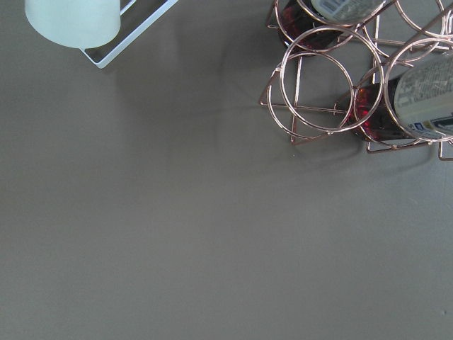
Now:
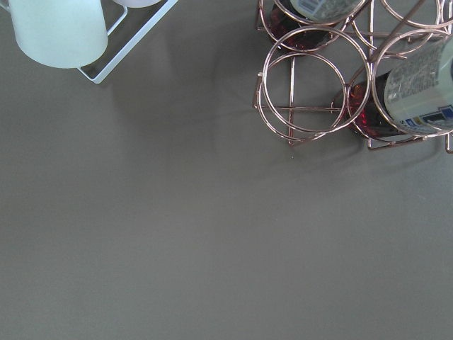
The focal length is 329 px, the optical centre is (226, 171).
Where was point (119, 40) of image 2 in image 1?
[126, 26]
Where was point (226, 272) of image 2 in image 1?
[223, 266]
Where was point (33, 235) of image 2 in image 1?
[24, 221]
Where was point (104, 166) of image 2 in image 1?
[103, 153]
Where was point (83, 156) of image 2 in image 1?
[82, 141]
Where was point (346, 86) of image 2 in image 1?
[354, 88]
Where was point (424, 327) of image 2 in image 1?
[409, 325]
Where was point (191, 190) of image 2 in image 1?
[192, 182]
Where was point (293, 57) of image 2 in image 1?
[300, 57]
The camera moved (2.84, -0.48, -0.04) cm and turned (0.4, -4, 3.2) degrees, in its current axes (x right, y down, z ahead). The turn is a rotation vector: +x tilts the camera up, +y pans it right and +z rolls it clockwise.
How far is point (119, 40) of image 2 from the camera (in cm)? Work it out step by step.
Same point in image 1: (126, 26)
Lens distortion: small
Corrected for the turn = (126, 26) rotated by (-0.4, 4, -3.2) degrees = (143, 37)
Parallax in x = 143 - 119 = 24 px
Pixels from centre = 143 - 226 = -83 px
Depth = (focal length * move right - pixels from centre * move ahead) / parallax = (329 * 2.84 - (-83) * (-0.04)) / 24 = (934.36 - 3.32) / 24 = 931.04 / 24 = 38.8 cm
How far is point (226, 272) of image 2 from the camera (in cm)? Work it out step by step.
Same point in image 1: (223, 266)
Lens distortion: small
Corrected for the turn = (223, 266) rotated by (-0.4, 4, -3.2) degrees = (251, 268)
Parallax in x = 251 - 226 = 25 px
Pixels from centre = 251 - 226 = 25 px
Depth = (focal length * move right - pixels from centre * move ahead) / parallax = (329 * 2.84 - 25 * (-0.04)) / 25 = (934.36 - (-1)) / 25 = 935.36 / 25 = 37.4 cm
